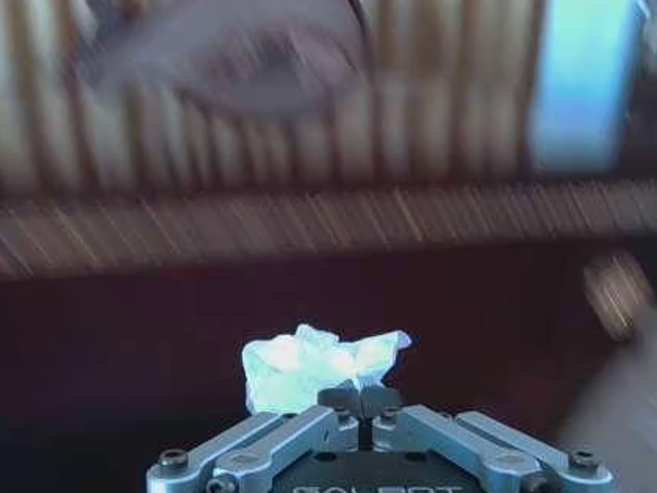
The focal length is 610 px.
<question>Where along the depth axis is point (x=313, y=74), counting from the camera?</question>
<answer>153.0 centimetres</answer>
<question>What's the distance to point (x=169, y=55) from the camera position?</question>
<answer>162.9 centimetres</answer>
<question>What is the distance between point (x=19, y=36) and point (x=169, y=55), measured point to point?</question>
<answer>72.9 centimetres</answer>
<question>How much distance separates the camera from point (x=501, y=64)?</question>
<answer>230.5 centimetres</answer>
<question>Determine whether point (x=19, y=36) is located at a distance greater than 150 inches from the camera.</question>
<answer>no</answer>
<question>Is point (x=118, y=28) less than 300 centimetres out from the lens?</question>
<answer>yes</answer>
